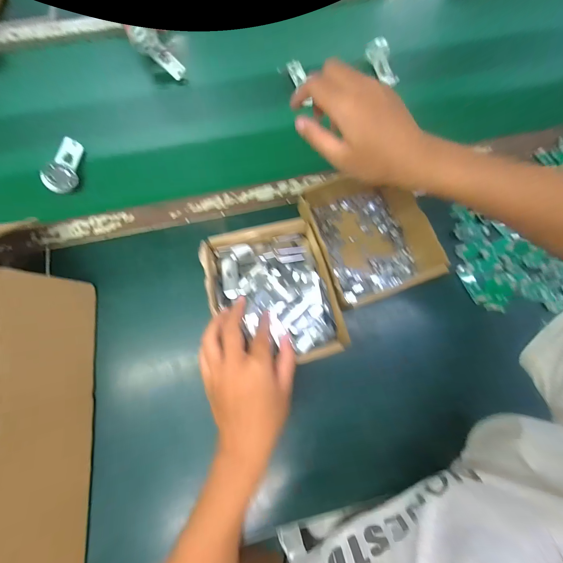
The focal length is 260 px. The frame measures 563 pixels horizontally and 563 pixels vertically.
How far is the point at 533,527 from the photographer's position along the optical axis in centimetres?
17.6

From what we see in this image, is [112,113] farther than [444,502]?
Yes

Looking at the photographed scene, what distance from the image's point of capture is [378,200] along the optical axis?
39.7 centimetres

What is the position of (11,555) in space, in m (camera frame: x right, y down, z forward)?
(-0.243, 0.246, 0.233)

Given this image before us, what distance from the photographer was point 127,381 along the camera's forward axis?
1.073ft

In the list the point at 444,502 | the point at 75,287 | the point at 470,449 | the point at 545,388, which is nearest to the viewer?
the point at 444,502

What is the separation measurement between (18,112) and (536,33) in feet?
3.850

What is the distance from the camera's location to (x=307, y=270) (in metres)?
0.344

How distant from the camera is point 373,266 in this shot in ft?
1.203

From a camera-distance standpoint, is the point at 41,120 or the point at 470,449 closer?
the point at 470,449

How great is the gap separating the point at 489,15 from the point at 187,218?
79.2cm

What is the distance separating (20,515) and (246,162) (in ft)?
3.404

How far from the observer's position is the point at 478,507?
0.698 ft

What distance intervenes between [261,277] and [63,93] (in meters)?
0.766

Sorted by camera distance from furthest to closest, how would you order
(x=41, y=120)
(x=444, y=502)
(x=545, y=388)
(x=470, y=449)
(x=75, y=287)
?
(x=41, y=120) → (x=75, y=287) → (x=470, y=449) → (x=545, y=388) → (x=444, y=502)

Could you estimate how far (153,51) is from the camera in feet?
1.459

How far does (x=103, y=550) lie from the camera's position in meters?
0.287

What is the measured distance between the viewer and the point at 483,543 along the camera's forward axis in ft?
0.613

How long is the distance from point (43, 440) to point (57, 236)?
0.865ft

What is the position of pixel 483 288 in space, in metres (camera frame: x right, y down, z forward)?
(0.282, 0.010, 0.362)

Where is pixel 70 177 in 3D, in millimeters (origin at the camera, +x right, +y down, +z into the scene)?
(-320, -157, 393)

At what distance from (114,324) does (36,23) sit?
24.20 inches

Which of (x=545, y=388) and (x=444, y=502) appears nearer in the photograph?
(x=444, y=502)
